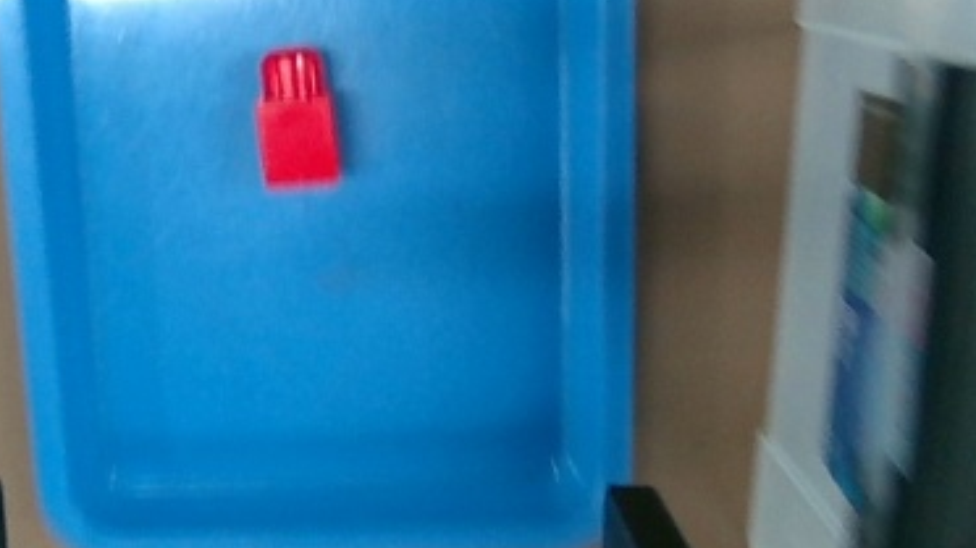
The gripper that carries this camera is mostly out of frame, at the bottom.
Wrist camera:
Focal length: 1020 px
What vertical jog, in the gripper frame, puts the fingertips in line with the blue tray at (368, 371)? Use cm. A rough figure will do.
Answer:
Move the gripper 6 cm down.
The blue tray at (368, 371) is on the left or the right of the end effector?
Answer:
I'm going with right.
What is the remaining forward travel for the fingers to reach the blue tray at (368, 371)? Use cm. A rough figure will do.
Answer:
Roughly 30 cm ahead of the tips.
